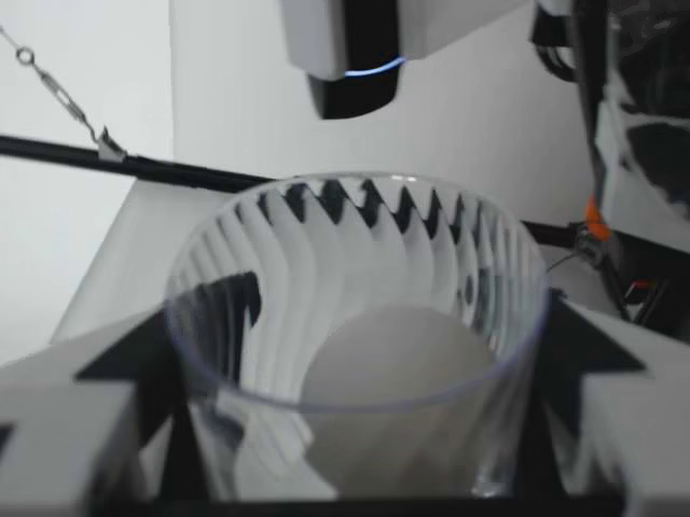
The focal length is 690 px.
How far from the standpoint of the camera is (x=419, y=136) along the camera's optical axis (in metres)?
0.821

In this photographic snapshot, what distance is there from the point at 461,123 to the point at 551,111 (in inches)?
4.29

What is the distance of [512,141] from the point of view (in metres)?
0.832

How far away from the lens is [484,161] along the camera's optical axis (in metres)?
0.836

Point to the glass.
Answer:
(356,270)

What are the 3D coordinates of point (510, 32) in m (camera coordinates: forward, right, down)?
(0.793, 0.166, -0.256)

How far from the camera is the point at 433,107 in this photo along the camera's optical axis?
31.95 inches

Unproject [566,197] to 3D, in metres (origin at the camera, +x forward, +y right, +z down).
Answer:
(0.854, 0.248, -0.071)

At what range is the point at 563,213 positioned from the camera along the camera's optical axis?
859mm

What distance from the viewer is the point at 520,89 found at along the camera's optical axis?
814 millimetres

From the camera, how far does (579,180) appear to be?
2.786 ft

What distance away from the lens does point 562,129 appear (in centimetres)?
83.2
